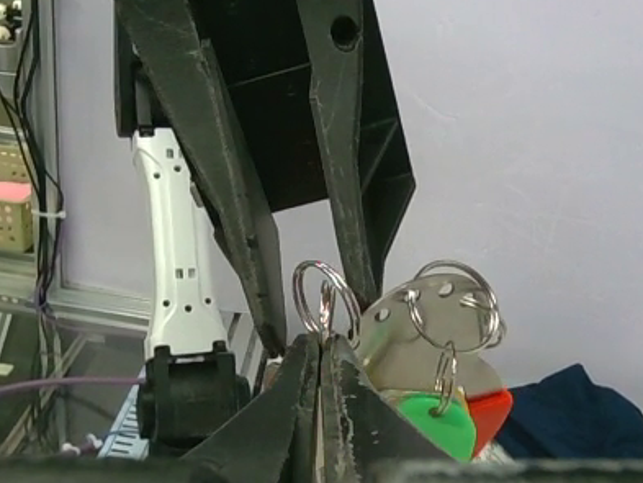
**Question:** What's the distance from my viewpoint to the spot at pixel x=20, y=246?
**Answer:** Roughly 90.2 centimeters.

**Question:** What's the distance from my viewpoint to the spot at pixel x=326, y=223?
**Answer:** Roughly 80.6 centimeters.

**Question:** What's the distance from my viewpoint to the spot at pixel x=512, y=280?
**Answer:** Roughly 82.3 centimeters.

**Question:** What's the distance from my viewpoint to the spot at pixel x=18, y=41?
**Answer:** Roughly 71.1 centimeters.

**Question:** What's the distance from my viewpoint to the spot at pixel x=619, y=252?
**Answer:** Roughly 79.9 centimeters.

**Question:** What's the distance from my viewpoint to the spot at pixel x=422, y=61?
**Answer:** Roughly 72.3 centimeters.

